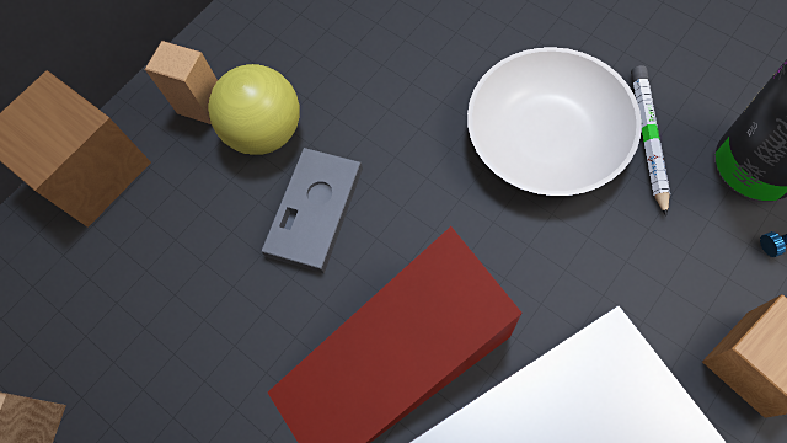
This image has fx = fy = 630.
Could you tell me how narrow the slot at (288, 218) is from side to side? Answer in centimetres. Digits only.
0.8

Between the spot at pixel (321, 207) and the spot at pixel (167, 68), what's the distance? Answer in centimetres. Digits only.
12.8

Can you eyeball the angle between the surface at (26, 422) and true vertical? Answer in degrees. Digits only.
0

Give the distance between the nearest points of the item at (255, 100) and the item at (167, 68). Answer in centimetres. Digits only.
0.9

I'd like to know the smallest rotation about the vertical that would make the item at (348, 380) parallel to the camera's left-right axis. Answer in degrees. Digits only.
35

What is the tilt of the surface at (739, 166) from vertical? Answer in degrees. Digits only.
0

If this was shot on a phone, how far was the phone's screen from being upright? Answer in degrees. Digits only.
68

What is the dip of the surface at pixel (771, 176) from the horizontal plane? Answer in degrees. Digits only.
90

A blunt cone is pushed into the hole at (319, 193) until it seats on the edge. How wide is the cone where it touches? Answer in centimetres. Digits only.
1.6

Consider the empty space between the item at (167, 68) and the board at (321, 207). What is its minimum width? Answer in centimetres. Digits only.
7.1

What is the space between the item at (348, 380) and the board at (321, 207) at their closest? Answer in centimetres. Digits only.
4.0

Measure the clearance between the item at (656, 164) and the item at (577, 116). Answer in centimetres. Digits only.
1.4

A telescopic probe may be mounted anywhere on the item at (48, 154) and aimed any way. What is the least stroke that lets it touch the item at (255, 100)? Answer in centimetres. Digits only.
5.2

